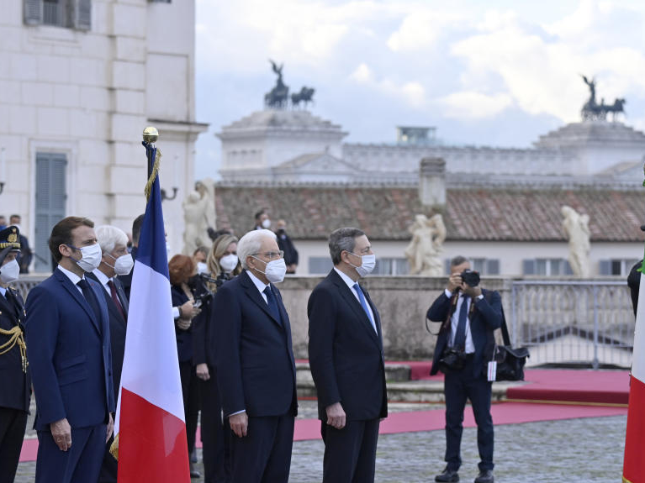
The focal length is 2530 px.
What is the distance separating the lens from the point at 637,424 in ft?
54.2

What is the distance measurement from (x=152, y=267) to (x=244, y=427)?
1.04 metres

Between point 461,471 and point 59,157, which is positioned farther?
point 59,157

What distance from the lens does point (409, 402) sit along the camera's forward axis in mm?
31912

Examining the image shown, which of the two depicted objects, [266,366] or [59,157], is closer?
[266,366]

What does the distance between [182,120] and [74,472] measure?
132 ft

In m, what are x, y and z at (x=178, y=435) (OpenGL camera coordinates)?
(-0.79, -1.07, -13.97)

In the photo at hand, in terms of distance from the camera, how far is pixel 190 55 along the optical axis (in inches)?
2133

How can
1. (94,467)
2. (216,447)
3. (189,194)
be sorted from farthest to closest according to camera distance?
(189,194) > (216,447) > (94,467)

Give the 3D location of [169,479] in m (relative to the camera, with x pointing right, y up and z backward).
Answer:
(-0.83, -1.29, -13.71)

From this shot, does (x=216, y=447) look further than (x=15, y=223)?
No

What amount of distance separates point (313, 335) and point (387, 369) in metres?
18.3

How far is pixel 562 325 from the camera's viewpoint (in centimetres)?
3962

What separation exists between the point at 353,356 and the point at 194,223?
3684 cm

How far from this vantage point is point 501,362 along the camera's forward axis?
21.1m

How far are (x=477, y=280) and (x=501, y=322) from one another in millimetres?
496

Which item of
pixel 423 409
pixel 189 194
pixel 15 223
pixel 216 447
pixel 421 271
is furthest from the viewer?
pixel 421 271

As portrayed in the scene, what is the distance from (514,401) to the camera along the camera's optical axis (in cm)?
3180

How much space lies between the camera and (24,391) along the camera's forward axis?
49.9 feet

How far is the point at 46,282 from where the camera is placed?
13.6 m

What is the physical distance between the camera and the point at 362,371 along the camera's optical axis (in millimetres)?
15279

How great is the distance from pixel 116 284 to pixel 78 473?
3.40 metres

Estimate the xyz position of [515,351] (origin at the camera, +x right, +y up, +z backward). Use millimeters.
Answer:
(1625, -929, -21378)
